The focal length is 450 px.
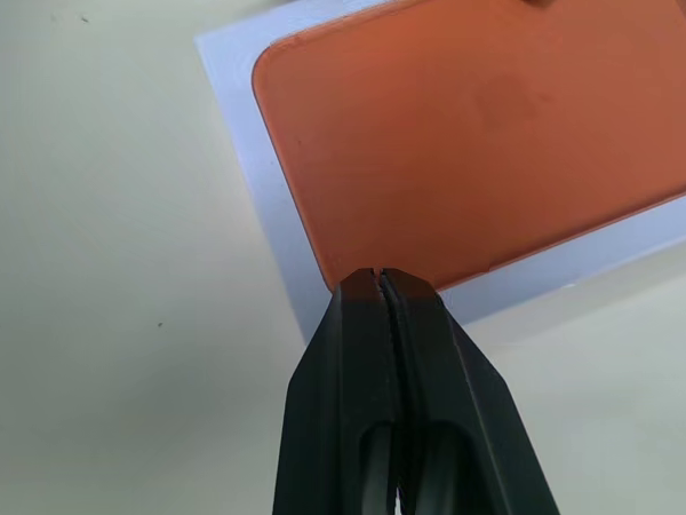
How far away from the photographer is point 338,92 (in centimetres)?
11.0

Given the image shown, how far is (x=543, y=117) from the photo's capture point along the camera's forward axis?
0.111 meters

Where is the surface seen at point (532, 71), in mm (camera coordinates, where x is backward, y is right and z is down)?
(-113, 48, -47)

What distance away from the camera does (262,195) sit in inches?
4.23

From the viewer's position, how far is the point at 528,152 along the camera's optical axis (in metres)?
0.109

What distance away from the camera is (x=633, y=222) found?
0.109m

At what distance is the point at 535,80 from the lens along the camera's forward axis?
11.3 cm

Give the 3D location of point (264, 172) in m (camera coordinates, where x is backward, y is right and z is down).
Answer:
(-0.108, -0.019, -0.020)

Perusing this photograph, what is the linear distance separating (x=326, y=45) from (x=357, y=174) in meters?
0.035

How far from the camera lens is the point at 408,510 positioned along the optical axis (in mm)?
65

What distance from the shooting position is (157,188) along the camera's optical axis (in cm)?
13.0

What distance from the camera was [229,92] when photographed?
4.36 inches

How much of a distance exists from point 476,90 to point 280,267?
2.56 inches

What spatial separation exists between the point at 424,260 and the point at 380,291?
26mm

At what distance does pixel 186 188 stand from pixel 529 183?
93 millimetres

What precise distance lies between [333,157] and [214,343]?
0.192 feet

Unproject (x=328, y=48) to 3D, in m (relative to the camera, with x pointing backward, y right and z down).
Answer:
(-0.112, -0.004, -0.052)
